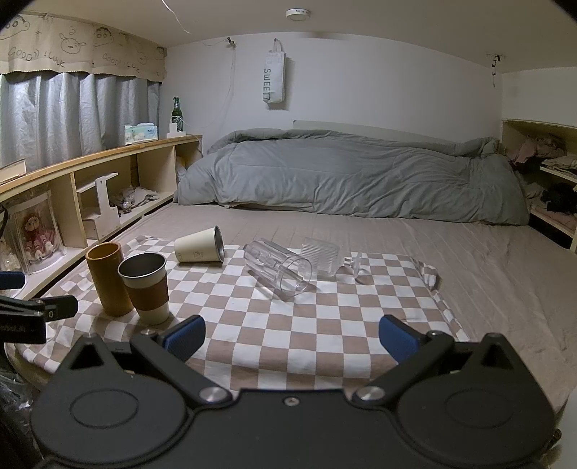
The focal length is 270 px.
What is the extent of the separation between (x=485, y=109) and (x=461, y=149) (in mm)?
389

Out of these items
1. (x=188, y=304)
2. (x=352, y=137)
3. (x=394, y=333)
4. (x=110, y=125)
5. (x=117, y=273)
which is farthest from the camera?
(x=352, y=137)

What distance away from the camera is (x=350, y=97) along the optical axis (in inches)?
53.50

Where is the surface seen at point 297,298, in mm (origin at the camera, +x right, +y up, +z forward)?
(7, -89, 498)

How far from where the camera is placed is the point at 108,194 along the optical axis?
1032 mm

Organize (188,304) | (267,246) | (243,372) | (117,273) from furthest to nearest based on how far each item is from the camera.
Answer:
(267,246) > (188,304) > (117,273) > (243,372)

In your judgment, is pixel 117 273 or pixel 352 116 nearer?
pixel 117 273

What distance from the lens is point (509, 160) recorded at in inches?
47.83

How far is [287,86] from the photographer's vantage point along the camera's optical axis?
4.463 feet

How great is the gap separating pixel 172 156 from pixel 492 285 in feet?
4.868

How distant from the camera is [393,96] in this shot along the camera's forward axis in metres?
1.323

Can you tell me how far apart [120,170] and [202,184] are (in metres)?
0.469

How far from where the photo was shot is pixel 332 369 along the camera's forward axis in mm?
356

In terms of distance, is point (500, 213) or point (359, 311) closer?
point (359, 311)

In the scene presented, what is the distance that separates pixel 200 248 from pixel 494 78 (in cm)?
201.1

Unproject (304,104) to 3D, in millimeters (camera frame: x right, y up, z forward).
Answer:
(60, 848, 1403)

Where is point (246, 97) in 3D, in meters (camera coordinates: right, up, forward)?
(-0.282, 0.912, 1.402)

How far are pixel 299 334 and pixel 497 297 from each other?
0.600 meters

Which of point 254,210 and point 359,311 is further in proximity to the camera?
point 254,210

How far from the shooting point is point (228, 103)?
1422 mm

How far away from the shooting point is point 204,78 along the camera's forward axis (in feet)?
4.448

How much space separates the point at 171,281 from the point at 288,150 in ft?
3.232

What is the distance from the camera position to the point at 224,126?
1.483 meters
